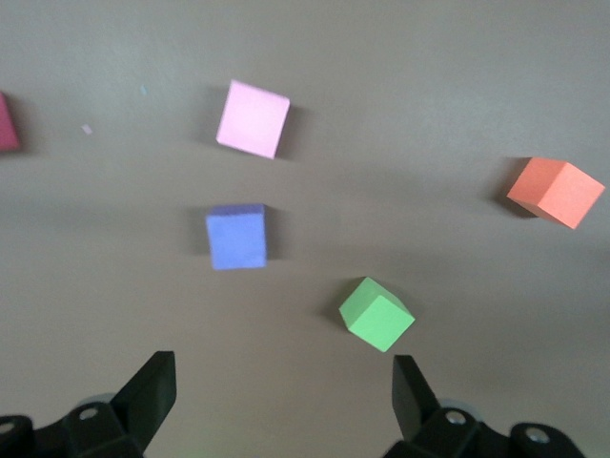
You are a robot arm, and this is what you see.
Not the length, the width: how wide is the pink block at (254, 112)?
0.060 m

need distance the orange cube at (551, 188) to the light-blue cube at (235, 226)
0.369 m

